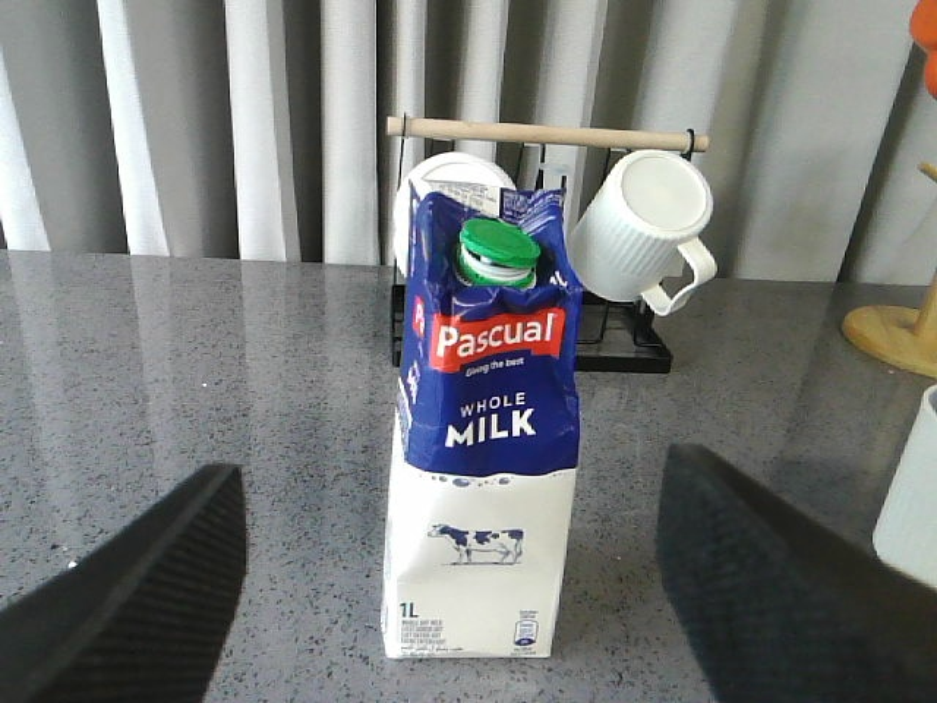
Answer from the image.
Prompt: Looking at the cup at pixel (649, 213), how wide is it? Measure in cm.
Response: About 9.9 centimetres

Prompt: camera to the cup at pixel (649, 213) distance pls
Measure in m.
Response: About 0.493 metres

